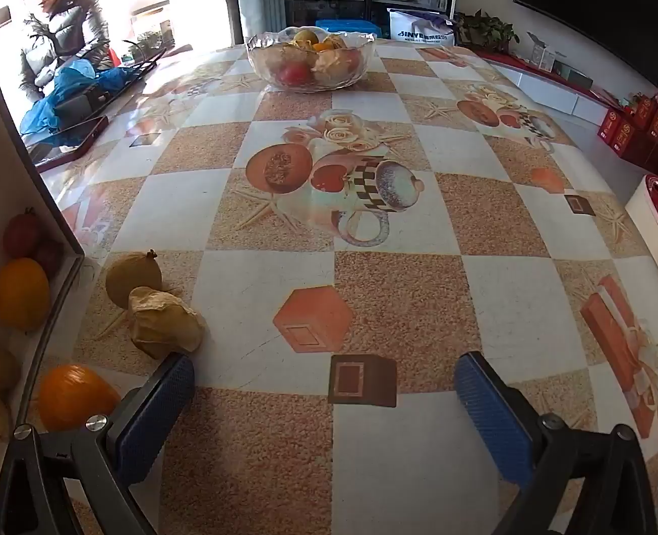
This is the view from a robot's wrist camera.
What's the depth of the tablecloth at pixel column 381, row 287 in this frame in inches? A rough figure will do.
5 in
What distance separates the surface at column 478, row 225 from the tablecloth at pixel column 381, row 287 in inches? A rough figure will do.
3 in
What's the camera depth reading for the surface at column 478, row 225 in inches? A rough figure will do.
6 in
